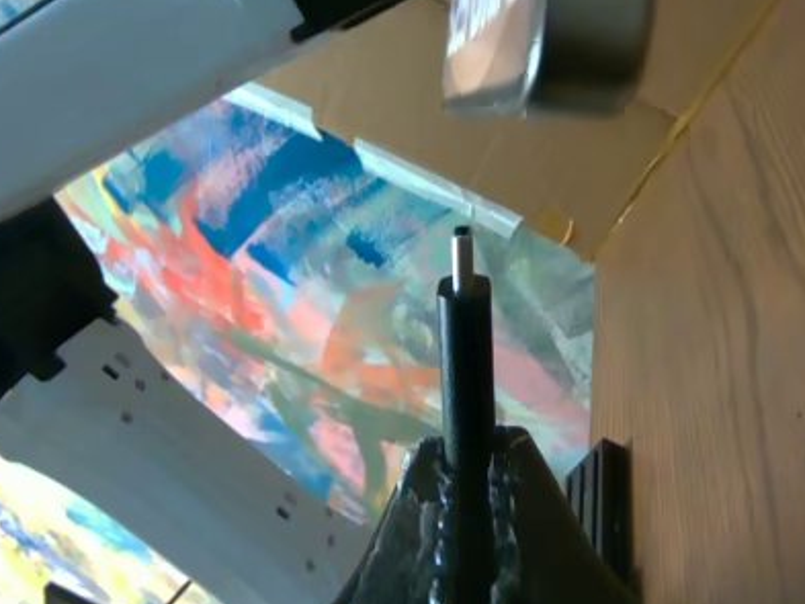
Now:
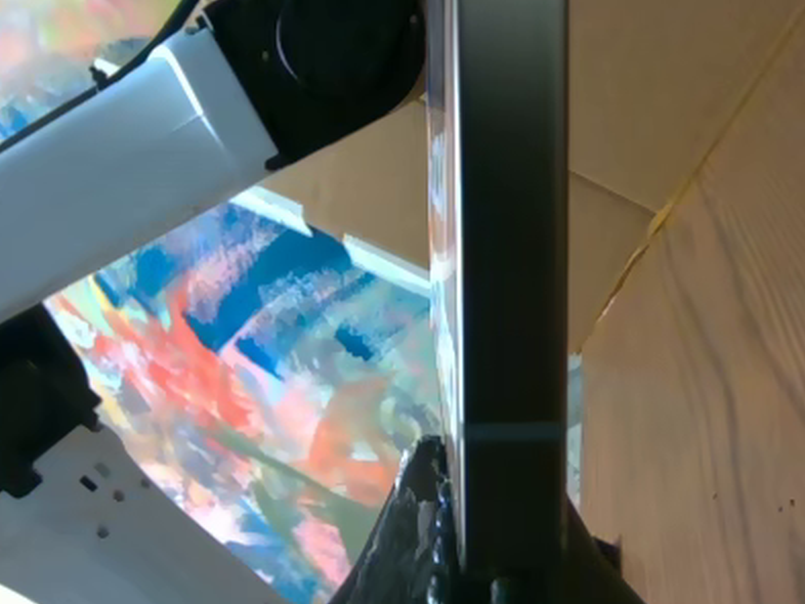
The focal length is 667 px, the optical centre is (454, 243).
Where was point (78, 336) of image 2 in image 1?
[91, 241]
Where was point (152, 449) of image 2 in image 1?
[170, 351]
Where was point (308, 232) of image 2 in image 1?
[318, 136]
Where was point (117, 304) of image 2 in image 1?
[127, 209]
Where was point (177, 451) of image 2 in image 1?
[193, 354]
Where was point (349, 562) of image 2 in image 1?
[363, 458]
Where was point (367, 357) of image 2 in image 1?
[379, 263]
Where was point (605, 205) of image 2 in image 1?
[625, 109]
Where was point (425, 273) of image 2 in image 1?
[437, 178]
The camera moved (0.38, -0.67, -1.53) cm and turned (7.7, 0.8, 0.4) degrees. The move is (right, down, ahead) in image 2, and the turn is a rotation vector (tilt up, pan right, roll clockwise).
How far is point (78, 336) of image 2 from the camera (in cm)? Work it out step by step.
In image 1: (91, 241)
Lens distortion: small
Without the rotation = (91, 241) rotated by (-7.7, -0.8, -0.4) degrees = (76, 334)
Disparity in x = 76 - 78 = -2 px, too small to triangulate
Estimated depth ~ 108.5 cm
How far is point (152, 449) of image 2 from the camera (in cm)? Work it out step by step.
In image 1: (170, 351)
Lens distortion: small
Without the rotation = (170, 351) rotated by (-7.7, -0.8, -0.4) degrees = (151, 449)
Disparity in x = 151 - 152 = -1 px, too small to triangulate
Estimated depth ~ 114.8 cm
